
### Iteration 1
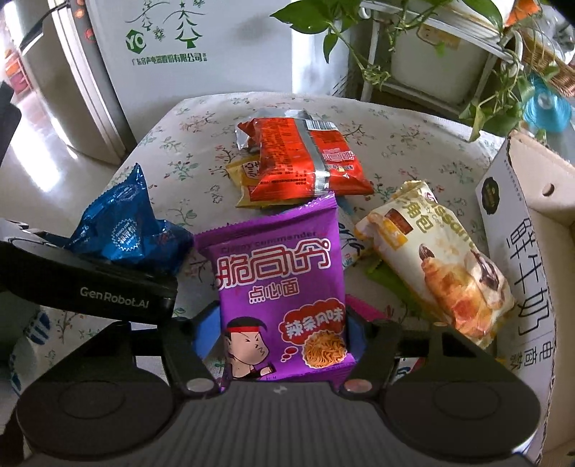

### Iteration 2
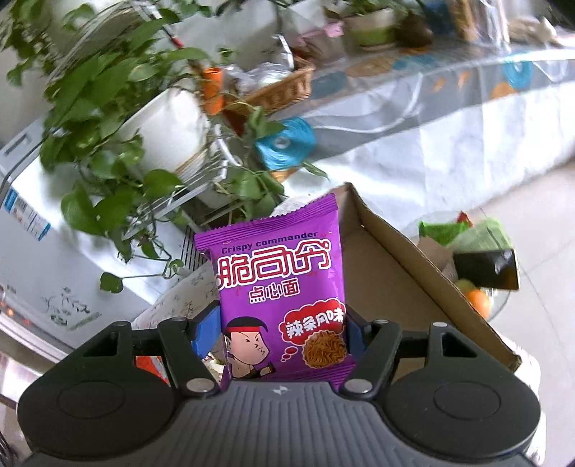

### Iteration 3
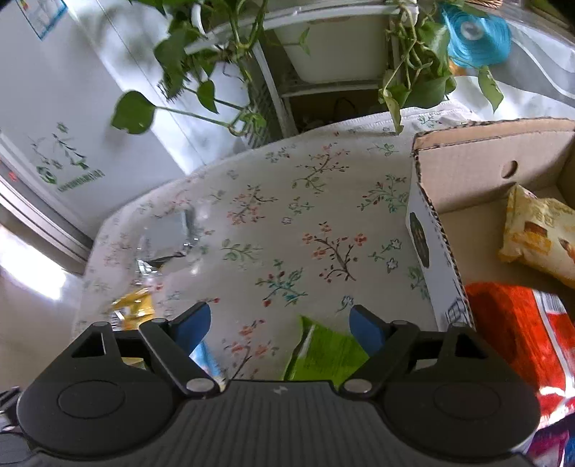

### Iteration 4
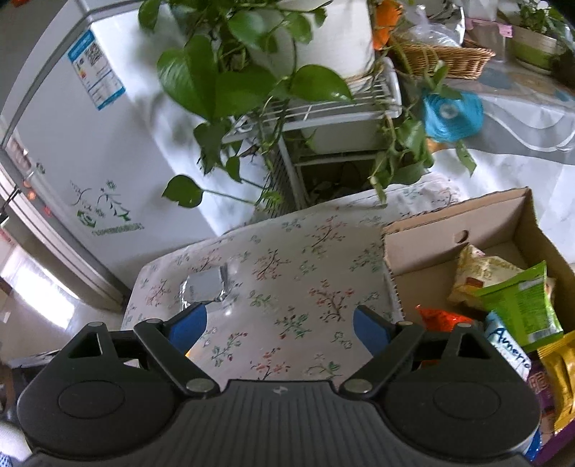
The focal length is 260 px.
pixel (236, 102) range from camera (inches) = 8.9
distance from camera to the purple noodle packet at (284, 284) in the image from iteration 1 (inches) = 4.9
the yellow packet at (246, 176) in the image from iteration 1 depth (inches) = 8.5
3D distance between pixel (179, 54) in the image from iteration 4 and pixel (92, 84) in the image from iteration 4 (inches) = 6.1
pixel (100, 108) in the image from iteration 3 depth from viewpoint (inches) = 9.1
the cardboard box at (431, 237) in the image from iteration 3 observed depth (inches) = 5.5
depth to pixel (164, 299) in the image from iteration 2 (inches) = 20.5
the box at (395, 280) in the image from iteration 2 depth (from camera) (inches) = 11.7
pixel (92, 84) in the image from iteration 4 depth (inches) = 9.2
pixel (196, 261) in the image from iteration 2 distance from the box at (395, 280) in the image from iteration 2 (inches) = 22.5
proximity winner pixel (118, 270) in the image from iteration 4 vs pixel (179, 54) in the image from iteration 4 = pixel (179, 54) in the image from iteration 4
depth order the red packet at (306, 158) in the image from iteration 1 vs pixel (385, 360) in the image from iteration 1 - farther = red packet at (306, 158) in the image from iteration 1
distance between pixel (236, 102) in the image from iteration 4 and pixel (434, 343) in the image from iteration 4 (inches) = 9.6
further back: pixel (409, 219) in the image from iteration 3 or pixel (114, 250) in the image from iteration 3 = pixel (114, 250) in the image from iteration 3
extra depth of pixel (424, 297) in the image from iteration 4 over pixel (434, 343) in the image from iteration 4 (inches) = 6.5
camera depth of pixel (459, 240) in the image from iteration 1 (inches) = 5.3
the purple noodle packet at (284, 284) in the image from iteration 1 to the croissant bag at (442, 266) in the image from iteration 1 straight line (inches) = 3.5
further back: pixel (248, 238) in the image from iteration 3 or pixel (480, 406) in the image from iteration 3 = pixel (248, 238) in the image from iteration 3
